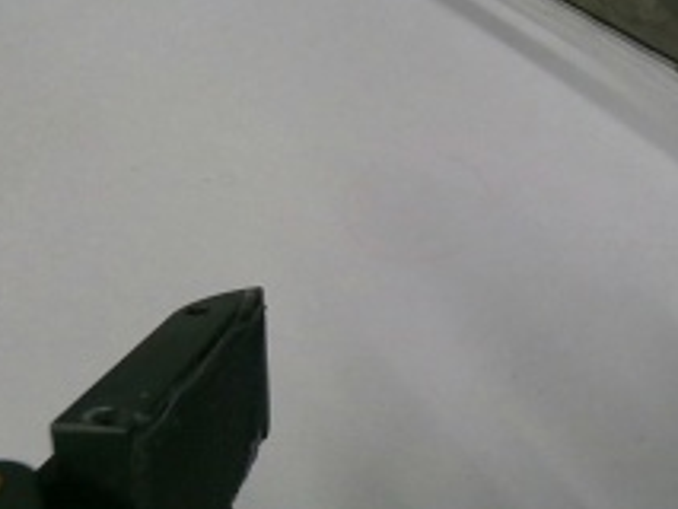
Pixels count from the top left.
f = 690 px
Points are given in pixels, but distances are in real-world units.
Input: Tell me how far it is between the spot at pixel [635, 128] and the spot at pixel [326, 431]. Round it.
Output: That's roughly 12 centimetres.
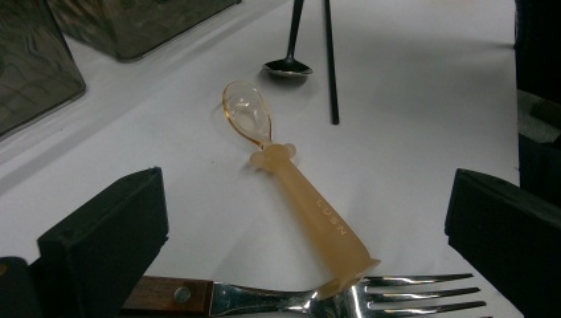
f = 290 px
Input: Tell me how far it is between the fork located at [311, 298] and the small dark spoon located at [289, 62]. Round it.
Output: That's roughly 16 centimetres.
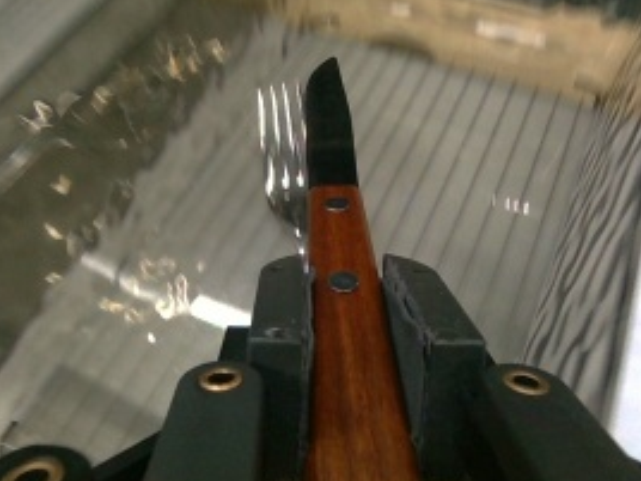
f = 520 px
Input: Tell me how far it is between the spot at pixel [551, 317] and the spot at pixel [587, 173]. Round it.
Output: That's roughly 7 centimetres.
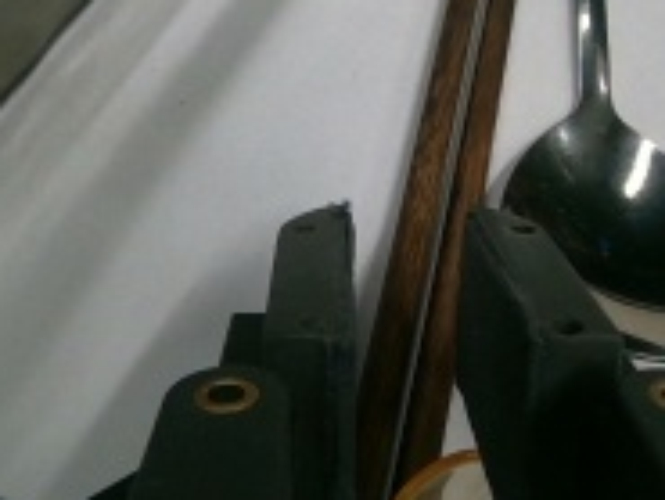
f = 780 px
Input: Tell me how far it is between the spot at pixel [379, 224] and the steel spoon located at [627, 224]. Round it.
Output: That's roughly 4 centimetres.
